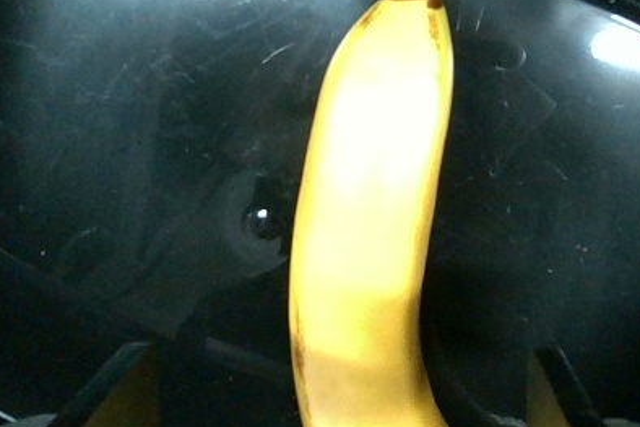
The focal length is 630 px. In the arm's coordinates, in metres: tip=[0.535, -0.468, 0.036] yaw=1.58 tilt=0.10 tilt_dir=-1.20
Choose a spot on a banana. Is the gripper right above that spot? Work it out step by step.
Banana: at (369, 283)
Going straight down, the gripper lands at: (342, 381)
Error right in the picture ≈ 0.007 m
Error up in the picture ≈ 0.027 m
Picture right, in the arm's axes = (cos(yaw), sin(yaw)) = (cos(1.58), sin(1.58)) = (-0.009, 1.000)
Picture up, in the arm's axes = (-sin(yaw), cos(yaw)) = (-1.000, -0.009)
Move = error right * picture right + error up * picture up = 0.007 * (-0.009, 1.000) + 0.027 * (-1.000, -0.009) = (-0.027, 0.007) m
New position = tip + move = (0.535, -0.468) + (-0.027, 0.007) = (0.508, -0.461) m
Length of the move = sqrt((-0.027)^2 + 0.007^2) = 0.028 m
Lined up (within 0.02 m)? 0.028 >= 0.02, so no
